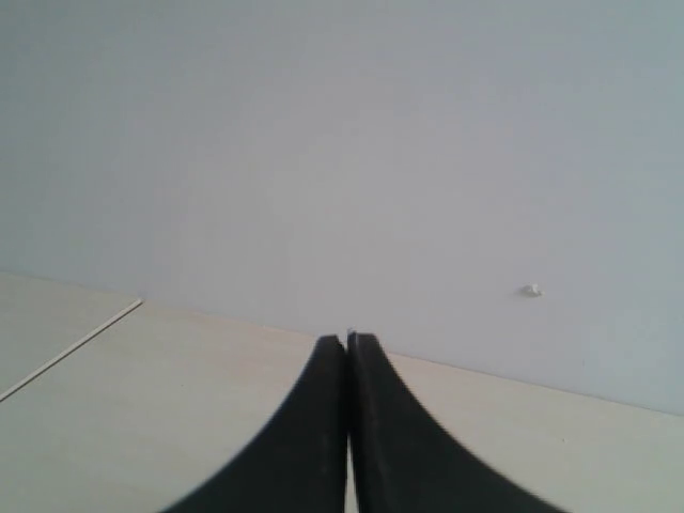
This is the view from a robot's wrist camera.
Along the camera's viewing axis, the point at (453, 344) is 71.2 centimeters out.
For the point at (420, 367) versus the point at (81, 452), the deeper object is the point at (420, 367).
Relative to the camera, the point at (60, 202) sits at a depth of 76.1 centimeters.
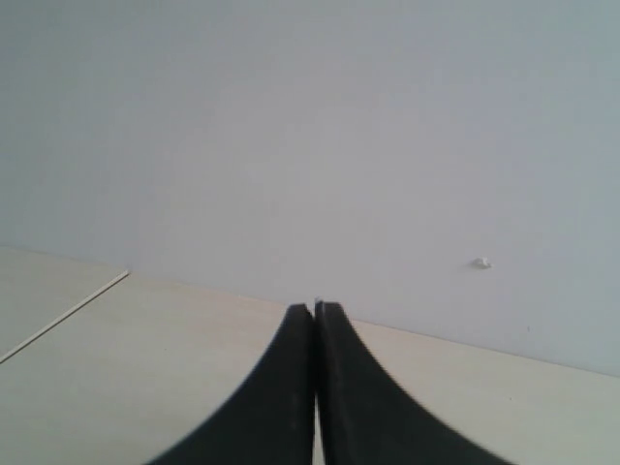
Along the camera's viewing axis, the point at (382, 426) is 6.7 centimeters out.
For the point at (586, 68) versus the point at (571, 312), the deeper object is the point at (571, 312).
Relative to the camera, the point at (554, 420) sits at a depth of 56.0 centimeters.
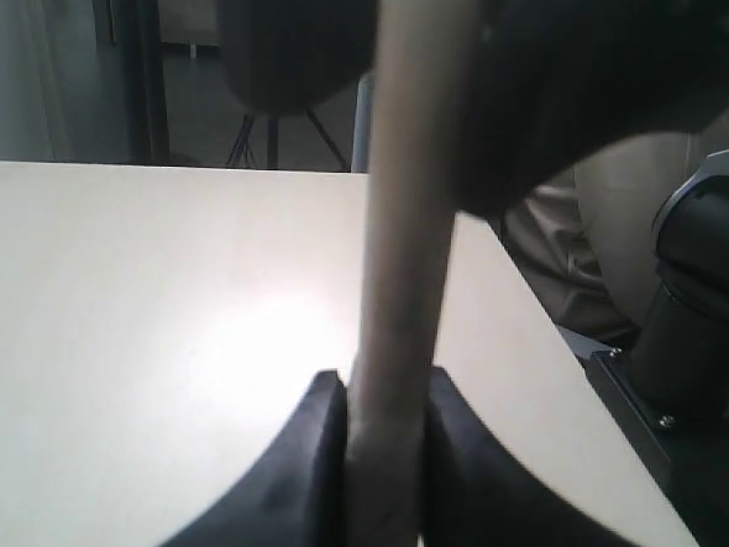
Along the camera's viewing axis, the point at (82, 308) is 50.8 centimeters out.
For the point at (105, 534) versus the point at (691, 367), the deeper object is the point at (691, 367).
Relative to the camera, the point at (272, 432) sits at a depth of 41.9 centimeters.
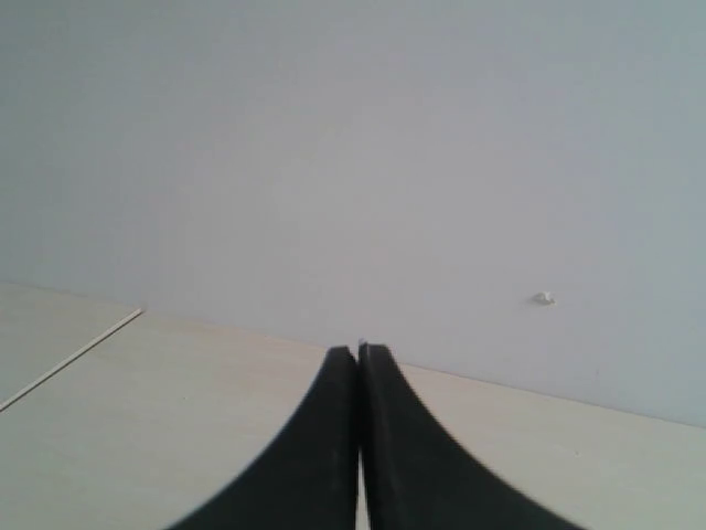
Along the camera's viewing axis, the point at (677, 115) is 57.8 centimeters out.
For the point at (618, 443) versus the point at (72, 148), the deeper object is the point at (72, 148).
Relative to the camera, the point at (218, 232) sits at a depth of 72.3 centimeters.
